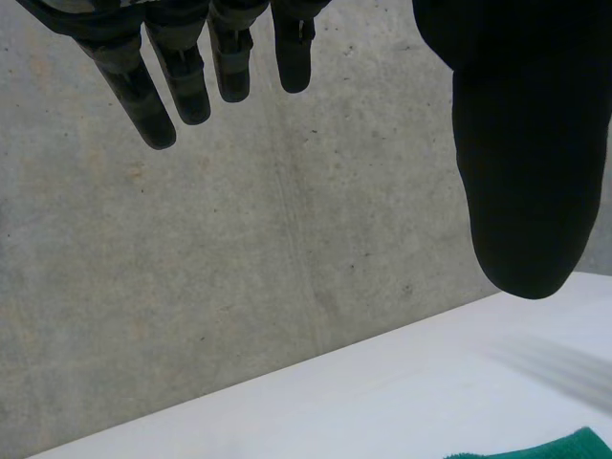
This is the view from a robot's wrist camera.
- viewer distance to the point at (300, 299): 72.0 centimeters
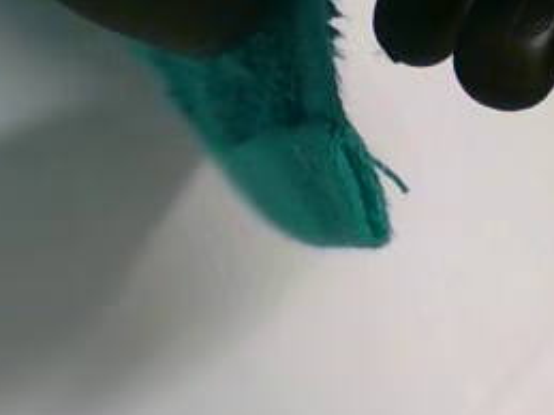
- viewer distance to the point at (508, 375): 46.6 centimeters
